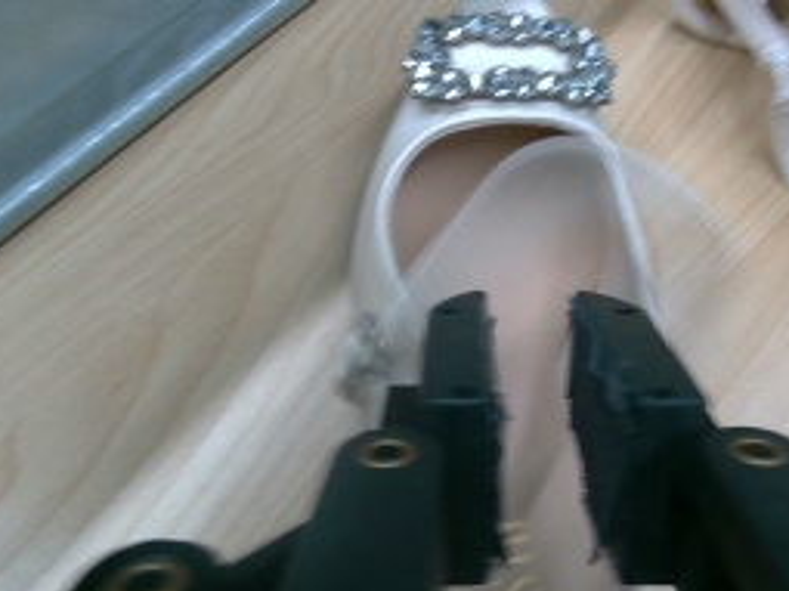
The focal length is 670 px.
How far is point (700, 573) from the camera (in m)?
0.080
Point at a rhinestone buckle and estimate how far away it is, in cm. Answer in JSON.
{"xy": [580, 85], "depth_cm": 18.2}
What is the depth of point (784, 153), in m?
0.228
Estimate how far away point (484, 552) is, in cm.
8.9
